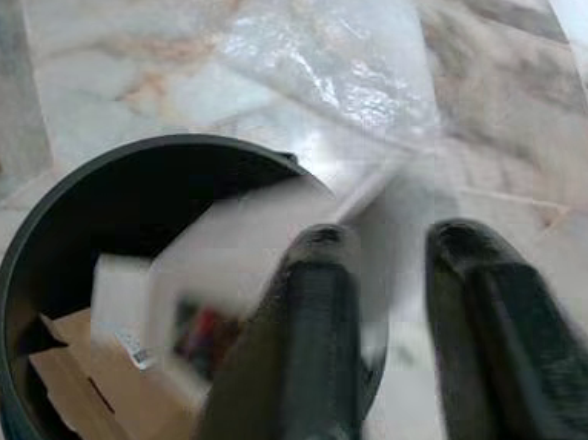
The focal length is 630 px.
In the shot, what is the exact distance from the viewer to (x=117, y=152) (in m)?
0.496

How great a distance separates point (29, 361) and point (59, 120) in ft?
1.293

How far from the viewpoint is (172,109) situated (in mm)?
832

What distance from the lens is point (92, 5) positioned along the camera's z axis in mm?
855

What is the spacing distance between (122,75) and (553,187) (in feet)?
2.152

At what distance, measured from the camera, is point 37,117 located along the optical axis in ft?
2.584

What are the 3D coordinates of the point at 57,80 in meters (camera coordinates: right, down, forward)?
(-0.299, -0.178, 0.809)

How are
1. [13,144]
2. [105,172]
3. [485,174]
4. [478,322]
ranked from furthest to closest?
1. [485,174]
2. [13,144]
3. [105,172]
4. [478,322]

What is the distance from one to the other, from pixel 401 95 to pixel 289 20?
200 millimetres

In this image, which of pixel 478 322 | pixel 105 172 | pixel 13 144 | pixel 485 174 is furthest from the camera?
pixel 485 174

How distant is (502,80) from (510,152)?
0.441 feet

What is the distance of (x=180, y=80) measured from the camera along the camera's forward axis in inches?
33.42

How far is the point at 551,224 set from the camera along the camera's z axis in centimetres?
92.3

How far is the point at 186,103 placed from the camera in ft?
2.756

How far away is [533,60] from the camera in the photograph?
103.5 cm

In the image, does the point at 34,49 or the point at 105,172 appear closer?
the point at 105,172

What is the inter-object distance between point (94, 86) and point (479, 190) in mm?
553

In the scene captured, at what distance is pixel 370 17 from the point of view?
96.1 centimetres

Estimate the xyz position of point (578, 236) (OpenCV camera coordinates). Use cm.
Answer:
(43.4, 2.6, 92.8)

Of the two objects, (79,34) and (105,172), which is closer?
(105,172)

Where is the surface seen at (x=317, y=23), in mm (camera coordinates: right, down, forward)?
(34, -295, 928)

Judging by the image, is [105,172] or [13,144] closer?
[105,172]

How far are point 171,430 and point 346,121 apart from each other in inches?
19.28
